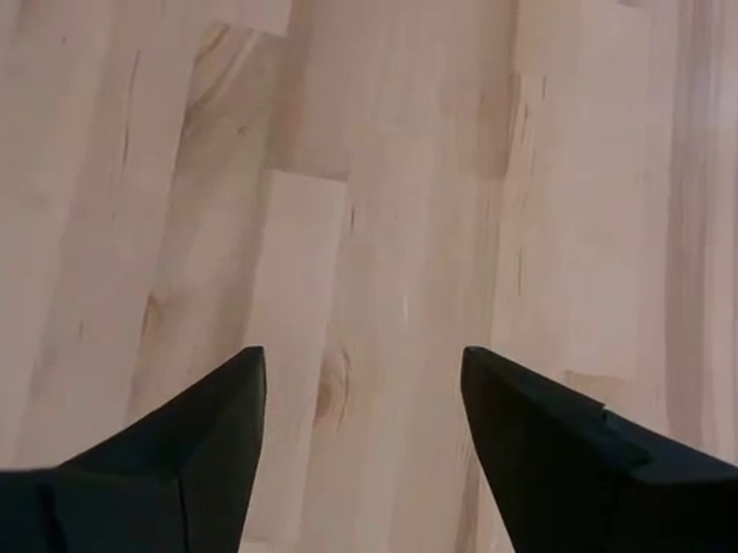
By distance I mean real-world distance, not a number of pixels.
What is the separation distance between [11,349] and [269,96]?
7.18 inches

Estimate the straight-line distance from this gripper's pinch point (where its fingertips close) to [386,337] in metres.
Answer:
0.16

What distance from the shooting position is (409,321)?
271 mm

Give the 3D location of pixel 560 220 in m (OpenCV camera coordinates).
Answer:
(0.112, -0.033, 0.304)

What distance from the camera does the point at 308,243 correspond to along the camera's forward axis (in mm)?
263

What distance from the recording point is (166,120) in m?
0.25

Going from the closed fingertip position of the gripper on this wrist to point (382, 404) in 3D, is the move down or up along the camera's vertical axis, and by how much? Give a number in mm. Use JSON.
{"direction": "down", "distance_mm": 48}

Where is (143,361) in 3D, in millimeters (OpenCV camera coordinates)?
(-110, 42, 233)

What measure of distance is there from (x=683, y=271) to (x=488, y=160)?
0.14 metres

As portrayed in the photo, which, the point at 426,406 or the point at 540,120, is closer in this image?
the point at 426,406

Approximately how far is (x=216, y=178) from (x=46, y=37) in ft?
0.37

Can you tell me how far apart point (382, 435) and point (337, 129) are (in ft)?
0.55

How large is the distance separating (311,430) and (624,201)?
233 millimetres

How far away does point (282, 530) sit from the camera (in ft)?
0.78

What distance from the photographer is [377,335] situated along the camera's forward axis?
0.872ft

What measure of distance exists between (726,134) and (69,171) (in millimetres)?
400

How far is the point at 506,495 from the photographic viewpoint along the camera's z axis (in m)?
0.09

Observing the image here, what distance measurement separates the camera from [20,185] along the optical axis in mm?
230

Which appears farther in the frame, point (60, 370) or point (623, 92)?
point (623, 92)

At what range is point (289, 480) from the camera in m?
0.24

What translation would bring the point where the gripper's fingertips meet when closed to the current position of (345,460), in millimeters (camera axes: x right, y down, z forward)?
(-13, 74, 142)

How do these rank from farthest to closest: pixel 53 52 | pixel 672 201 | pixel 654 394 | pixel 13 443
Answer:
pixel 672 201, pixel 654 394, pixel 53 52, pixel 13 443

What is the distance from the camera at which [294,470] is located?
245 mm

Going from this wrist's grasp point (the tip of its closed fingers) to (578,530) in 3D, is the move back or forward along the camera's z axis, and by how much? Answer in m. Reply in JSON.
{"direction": "back", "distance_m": 0.040}

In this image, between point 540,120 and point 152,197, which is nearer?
point 152,197

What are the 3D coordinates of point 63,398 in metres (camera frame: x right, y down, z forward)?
(-0.144, 0.058, 0.221)

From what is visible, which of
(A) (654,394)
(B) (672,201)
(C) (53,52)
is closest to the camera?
(C) (53,52)
